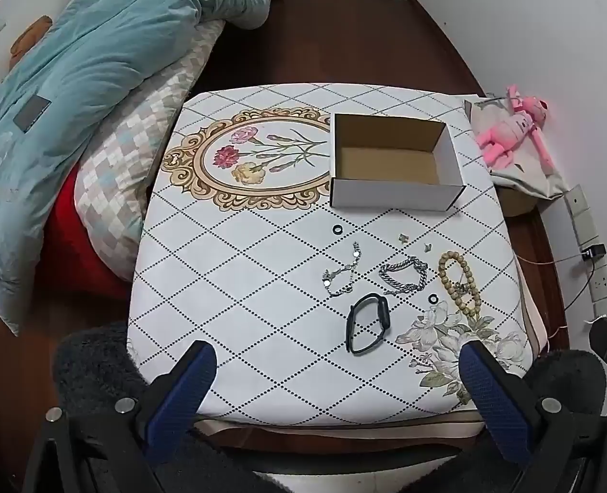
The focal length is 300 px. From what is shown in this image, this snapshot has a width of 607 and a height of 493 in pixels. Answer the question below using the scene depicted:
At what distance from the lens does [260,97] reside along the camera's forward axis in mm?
508

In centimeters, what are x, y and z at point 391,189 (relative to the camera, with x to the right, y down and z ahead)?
(11.0, -7.3, 35.6)

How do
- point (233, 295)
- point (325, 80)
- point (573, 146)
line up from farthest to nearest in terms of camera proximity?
point (325, 80)
point (573, 146)
point (233, 295)

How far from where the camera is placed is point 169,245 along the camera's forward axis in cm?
39.9

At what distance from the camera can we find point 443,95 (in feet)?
1.65

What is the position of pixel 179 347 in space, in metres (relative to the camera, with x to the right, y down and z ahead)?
(-0.165, 0.128, 0.345)

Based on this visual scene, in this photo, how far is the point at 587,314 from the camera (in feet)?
1.79

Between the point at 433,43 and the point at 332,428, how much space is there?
188.2 cm

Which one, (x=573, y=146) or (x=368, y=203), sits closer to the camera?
(x=368, y=203)

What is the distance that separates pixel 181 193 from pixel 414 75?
1.27m

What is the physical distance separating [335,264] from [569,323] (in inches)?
33.48

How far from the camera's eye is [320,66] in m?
1.20

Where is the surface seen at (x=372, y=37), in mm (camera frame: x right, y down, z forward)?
(348, -1175, 1315)

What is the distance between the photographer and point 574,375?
236 mm

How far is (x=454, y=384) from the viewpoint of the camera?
307 mm

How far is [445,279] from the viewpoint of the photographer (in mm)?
357

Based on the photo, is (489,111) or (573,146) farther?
(489,111)

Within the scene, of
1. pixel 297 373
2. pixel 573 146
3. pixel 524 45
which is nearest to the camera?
pixel 297 373

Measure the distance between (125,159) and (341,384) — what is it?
1.644 feet

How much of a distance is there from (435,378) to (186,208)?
0.42m

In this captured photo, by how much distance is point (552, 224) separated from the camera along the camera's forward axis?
2.339 feet

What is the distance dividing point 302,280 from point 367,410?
7.13 inches
